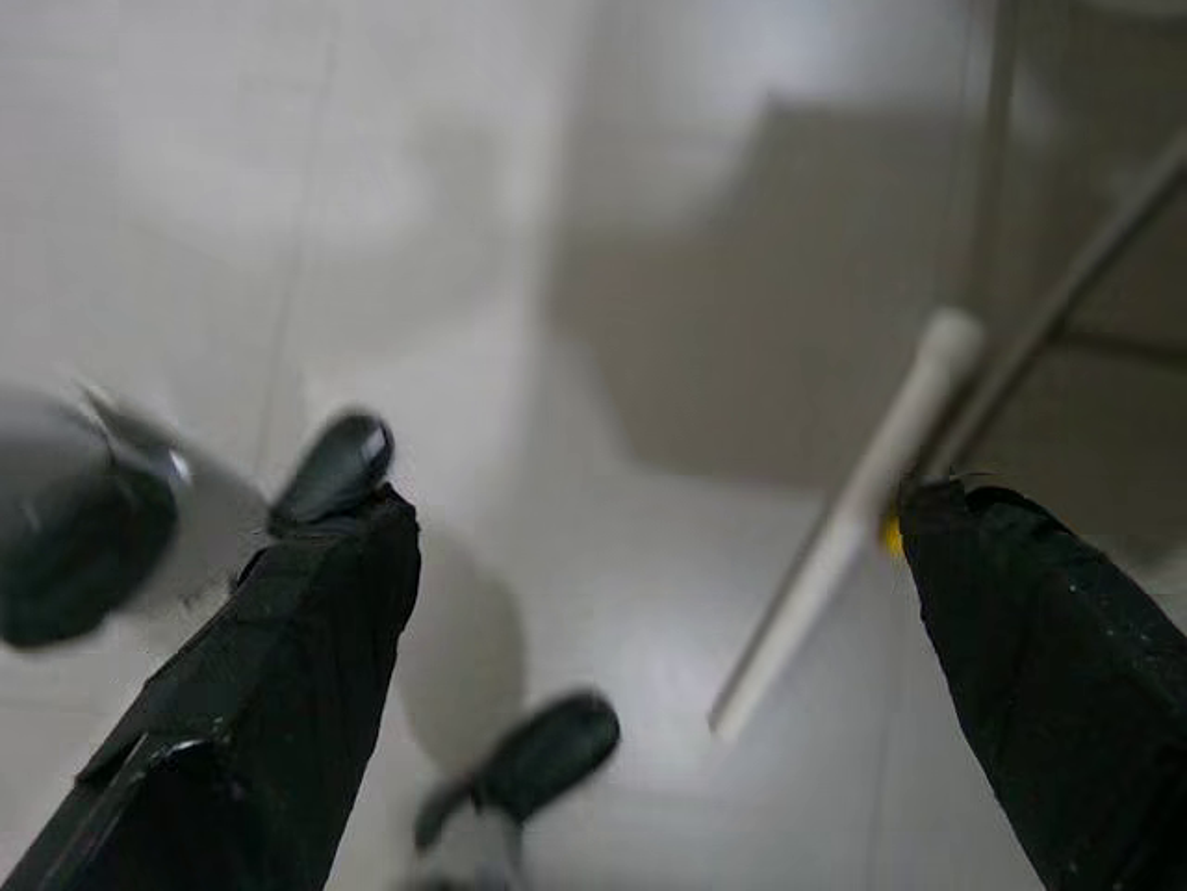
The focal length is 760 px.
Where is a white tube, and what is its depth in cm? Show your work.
Position in the image: (946, 357)
Edges: (730, 739), (967, 316)
Size in pixels = √((967 - 730)² + (739 - 316)²) = 485 px
True size ≈ 41.6 cm
Depth = focal length · true size / size in pixels = 760 · 41.6 / 485 = 65.2 cm
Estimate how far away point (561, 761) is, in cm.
62.9
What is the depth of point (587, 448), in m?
0.684
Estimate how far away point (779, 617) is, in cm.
66.1
